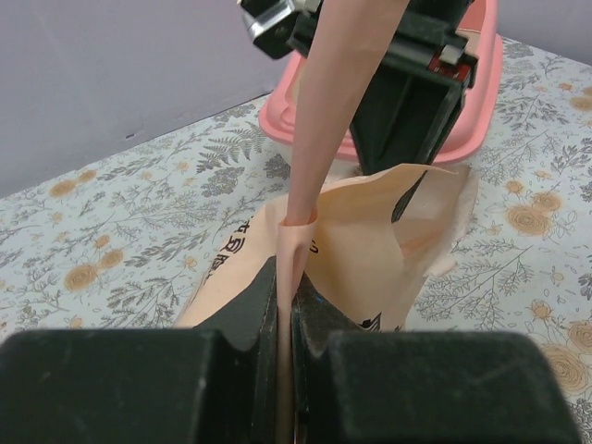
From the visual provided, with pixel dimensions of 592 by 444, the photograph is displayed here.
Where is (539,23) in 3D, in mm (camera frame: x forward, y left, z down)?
(699, -489, -393)

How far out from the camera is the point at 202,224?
18.71 inches

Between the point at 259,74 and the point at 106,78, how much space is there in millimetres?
269

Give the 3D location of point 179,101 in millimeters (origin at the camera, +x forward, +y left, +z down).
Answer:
(650, 196, -223)

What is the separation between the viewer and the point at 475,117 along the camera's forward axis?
398mm

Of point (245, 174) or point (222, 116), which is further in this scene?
point (222, 116)

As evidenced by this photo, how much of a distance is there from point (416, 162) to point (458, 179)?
24mm

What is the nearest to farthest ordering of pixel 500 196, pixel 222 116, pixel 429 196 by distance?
pixel 429 196 < pixel 500 196 < pixel 222 116

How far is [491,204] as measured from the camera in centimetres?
43.5

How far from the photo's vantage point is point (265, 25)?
24.6 centimetres

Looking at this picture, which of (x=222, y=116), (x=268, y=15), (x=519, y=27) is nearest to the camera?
(x=268, y=15)

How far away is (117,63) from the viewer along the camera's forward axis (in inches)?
22.21

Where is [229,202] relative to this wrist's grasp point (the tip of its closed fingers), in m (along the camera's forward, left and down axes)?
(0.347, 0.079, -0.050)

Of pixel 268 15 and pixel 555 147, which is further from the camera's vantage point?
pixel 555 147

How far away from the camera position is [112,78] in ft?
1.883

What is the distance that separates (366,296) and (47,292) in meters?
0.433

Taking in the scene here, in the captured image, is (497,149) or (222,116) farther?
(222,116)

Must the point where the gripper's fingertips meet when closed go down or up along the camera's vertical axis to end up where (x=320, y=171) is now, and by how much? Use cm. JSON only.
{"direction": "up", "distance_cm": 3.2}

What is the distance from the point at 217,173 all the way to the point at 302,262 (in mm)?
461

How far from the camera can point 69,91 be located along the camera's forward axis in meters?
0.556

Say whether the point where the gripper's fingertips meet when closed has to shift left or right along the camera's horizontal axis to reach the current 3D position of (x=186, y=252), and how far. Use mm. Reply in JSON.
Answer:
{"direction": "left", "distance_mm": 124}

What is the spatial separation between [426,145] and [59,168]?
616 millimetres

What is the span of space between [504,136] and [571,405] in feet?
1.202

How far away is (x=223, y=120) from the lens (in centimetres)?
63.9

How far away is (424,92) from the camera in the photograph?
192 mm

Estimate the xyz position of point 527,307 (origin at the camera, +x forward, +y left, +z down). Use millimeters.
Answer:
(345, -230, 79)

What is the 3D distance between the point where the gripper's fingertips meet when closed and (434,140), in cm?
11.3
